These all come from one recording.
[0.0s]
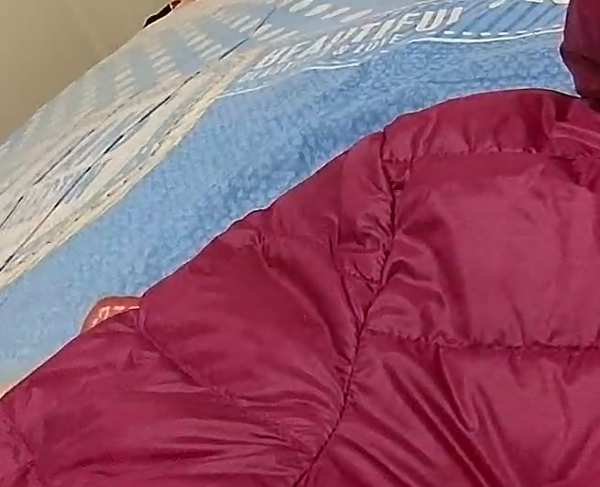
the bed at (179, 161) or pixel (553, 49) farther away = bed at (179, 161)
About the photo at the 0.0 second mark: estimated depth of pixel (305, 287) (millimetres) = 149
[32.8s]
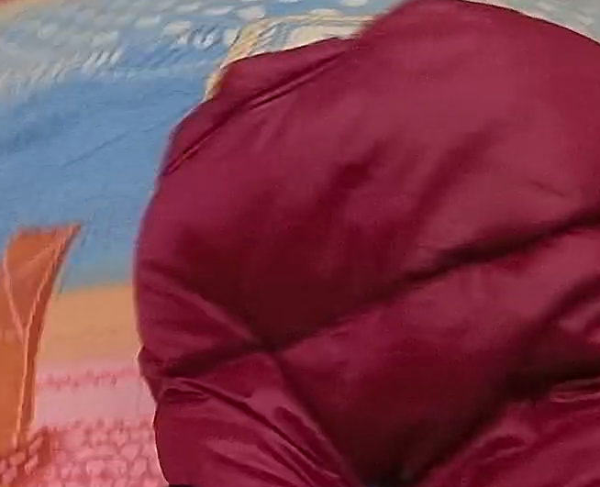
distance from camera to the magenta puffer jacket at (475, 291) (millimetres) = 104
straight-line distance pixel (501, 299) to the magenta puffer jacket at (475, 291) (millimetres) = 5
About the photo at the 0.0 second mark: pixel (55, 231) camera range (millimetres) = 355
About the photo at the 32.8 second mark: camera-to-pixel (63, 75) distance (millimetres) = 437
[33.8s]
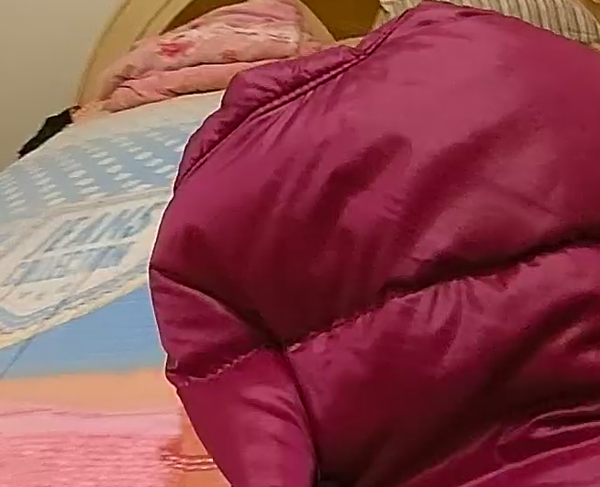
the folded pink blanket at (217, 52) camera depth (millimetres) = 1371
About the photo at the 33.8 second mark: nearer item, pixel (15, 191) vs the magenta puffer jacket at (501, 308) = magenta puffer jacket at (501, 308)
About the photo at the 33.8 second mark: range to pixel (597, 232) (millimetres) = 109
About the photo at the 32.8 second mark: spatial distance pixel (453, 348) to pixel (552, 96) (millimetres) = 60
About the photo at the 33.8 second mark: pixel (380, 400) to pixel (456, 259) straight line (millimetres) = 32
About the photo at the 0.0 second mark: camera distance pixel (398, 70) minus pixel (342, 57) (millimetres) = -66
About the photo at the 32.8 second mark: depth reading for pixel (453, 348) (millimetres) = 103
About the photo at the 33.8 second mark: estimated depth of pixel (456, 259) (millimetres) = 109
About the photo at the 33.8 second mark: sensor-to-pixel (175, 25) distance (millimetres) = 1777
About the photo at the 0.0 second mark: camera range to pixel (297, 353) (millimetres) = 128
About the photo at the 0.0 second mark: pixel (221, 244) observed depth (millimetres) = 195
